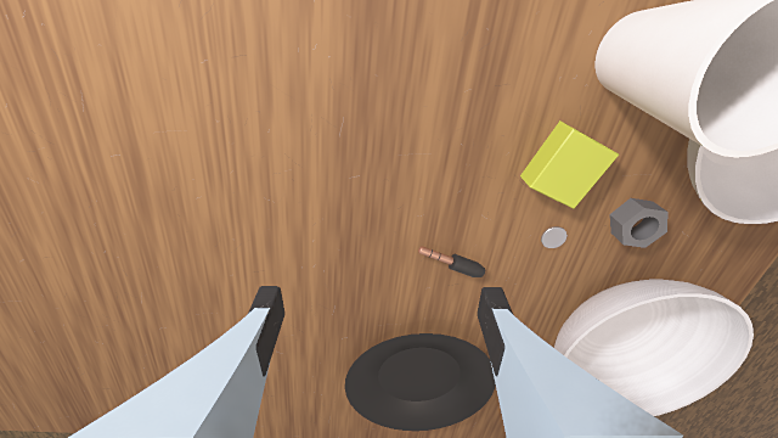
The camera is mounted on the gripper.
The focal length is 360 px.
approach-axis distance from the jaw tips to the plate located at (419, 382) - 12.4 cm
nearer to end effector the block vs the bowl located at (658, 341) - the block
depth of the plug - 28.7 cm
